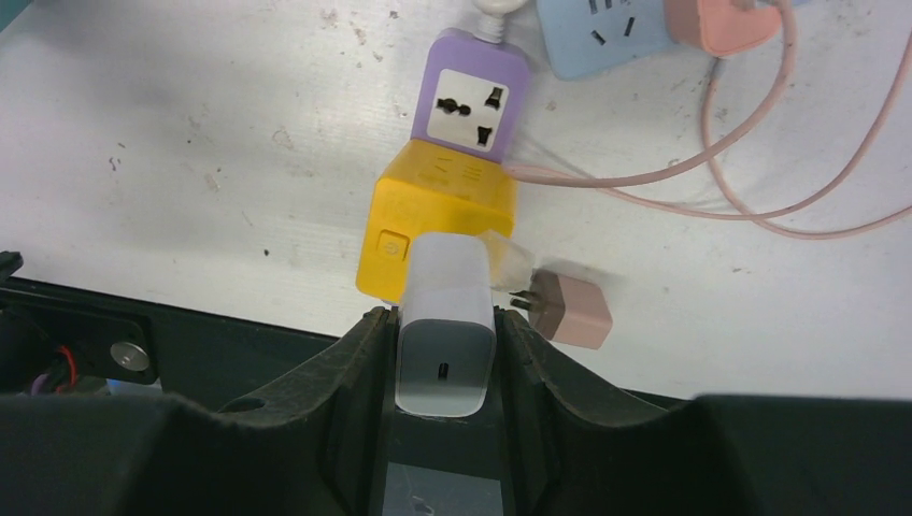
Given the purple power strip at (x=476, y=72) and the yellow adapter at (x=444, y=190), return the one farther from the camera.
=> The purple power strip
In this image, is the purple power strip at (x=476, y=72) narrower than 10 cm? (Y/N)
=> Y
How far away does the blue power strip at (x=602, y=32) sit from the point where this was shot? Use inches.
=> Approximately 8.2 in
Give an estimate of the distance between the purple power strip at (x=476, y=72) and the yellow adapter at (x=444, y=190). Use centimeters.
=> Approximately 6.8 cm
